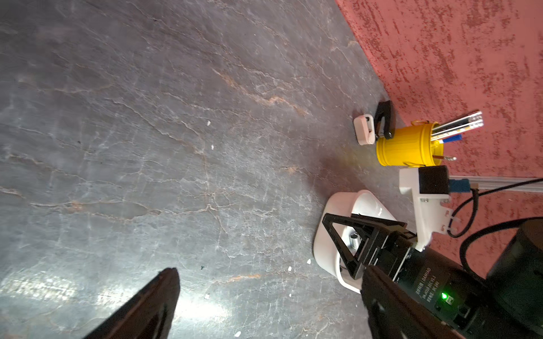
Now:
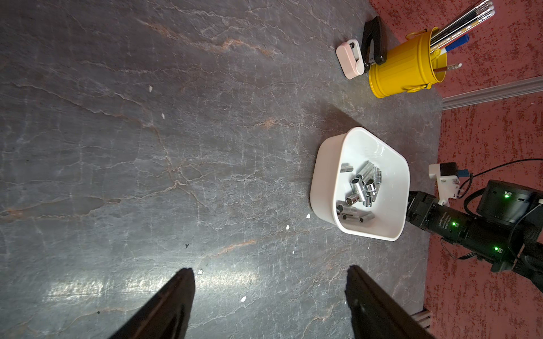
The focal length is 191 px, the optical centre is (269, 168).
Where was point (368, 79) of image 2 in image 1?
[376, 148]
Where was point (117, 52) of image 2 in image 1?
[192, 90]
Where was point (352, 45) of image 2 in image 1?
[367, 118]
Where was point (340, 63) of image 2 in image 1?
[355, 131]
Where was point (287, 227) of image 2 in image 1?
[289, 268]
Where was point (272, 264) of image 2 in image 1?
[269, 303]
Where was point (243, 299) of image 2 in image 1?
[238, 334]
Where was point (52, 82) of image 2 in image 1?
[140, 104]
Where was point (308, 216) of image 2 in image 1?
[309, 261]
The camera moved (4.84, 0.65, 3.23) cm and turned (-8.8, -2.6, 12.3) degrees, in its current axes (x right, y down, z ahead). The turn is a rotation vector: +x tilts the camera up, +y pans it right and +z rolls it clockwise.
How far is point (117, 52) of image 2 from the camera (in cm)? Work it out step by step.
Same point in image 1: (192, 90)
Lens distortion: small, but non-square pixels can throw off triangulation
Depth ≈ 19.3 cm
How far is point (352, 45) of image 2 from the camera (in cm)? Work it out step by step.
Same point in image 1: (367, 118)
Lens distortion: small, but non-square pixels can throw off triangulation
Depth ≈ 37.6 cm
